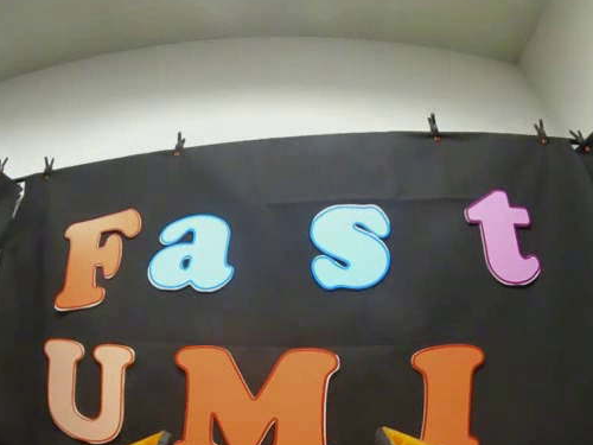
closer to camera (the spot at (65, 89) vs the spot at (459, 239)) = The spot at (459, 239)
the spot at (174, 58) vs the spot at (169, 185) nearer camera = The spot at (169, 185)
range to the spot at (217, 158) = 1.19 metres
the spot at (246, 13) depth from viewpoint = 2.08 metres
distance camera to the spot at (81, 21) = 1.92 metres
